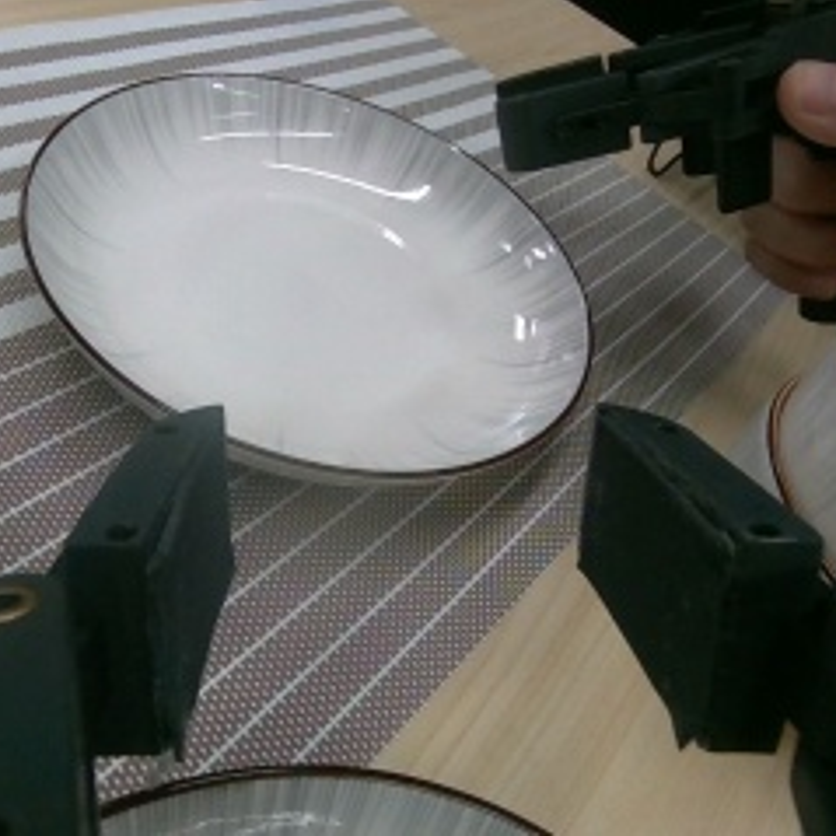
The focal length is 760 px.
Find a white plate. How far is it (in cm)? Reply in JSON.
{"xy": [302, 274], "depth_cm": 26.5}
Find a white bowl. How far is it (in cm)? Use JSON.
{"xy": [313, 799], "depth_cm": 13.0}
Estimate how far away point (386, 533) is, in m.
0.216
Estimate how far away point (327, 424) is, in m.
0.224
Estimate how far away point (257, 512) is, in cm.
20.7
